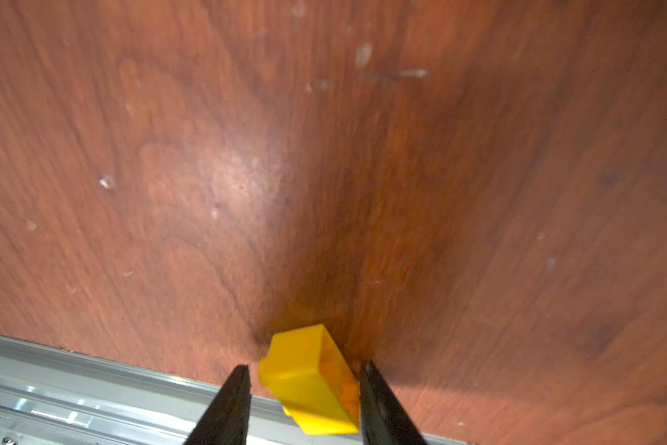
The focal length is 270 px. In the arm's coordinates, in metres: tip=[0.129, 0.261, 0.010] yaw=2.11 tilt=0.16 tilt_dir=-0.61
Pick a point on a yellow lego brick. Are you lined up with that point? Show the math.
Yellow lego brick: at (306, 387)
Spot straight below the gripper: (308, 381)
Gap right in the image ≈ 0.002 m
Gap up in the image ≈ 0.014 m, ignoring height (the point only appears below the landing spot because of the viewpoint)
Image right, in the arm's axes = (cos(yaw), sin(yaw)) = (cos(2.11), sin(2.11)) = (-0.513, 0.858)
Image up, in the arm's axes = (-sin(yaw), cos(yaw)) = (-0.858, -0.513)
Move = gap right * image right + gap up * image up = 0.002 * (-0.513, 0.858) + 0.014 * (-0.858, -0.513) = (-0.013, -0.005) m
Target = tip + move = (0.129, 0.261) + (-0.013, -0.005) = (0.116, 0.256) m
Length of the move = sqrt((-0.013)^2 + (-0.005)^2) = 0.014 m
Lined up (within 0.02 m)? 0.014 < 0.02, so yes
